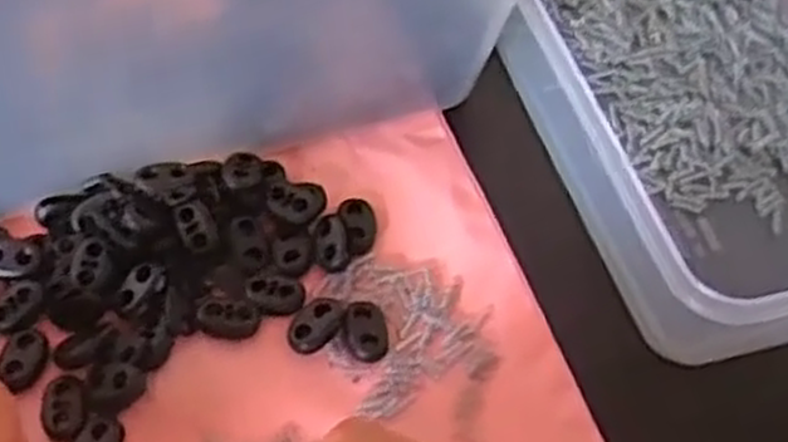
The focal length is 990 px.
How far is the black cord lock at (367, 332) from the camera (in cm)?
33.7
